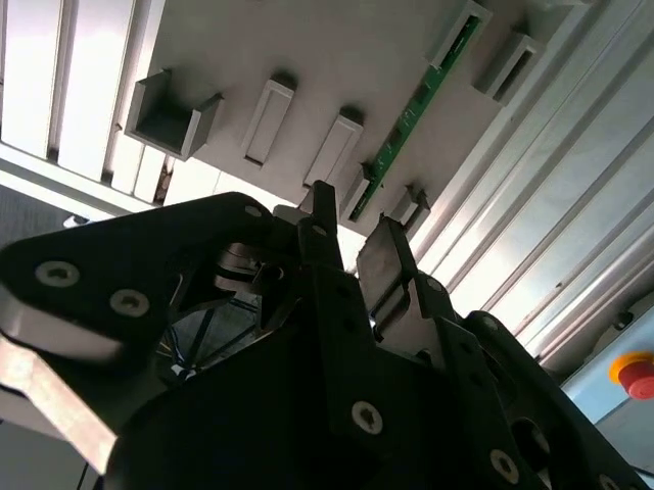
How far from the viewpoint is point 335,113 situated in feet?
0.845

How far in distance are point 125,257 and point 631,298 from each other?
1.268 ft

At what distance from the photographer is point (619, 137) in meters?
0.263

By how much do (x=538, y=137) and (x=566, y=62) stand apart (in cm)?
4.6

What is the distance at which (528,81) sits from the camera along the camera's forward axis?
9.78 inches

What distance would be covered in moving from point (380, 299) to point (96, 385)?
88mm

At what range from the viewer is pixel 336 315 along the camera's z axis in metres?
0.085

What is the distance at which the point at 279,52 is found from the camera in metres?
0.241

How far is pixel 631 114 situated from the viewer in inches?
10.05

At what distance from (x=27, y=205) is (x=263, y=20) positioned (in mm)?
1389

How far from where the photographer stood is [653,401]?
341mm

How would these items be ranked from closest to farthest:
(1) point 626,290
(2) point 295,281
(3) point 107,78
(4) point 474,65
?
(2) point 295,281 < (4) point 474,65 < (3) point 107,78 < (1) point 626,290

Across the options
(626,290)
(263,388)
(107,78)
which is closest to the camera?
(263,388)

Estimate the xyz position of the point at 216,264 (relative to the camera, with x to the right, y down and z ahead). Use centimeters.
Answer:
(-2.9, 0.6, 10.6)

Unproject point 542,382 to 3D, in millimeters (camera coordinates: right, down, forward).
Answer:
(57, 37, 106)

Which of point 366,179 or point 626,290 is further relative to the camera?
point 626,290

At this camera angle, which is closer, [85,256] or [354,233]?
[85,256]

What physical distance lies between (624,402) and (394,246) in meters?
0.336

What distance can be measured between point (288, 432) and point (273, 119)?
0.716 feet

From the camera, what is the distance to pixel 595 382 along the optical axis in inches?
12.87

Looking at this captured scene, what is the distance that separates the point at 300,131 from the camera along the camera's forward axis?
0.264 meters

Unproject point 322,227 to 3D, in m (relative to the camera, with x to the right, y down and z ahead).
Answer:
(-0.001, -0.005, 0.124)

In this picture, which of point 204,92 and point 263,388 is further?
point 204,92
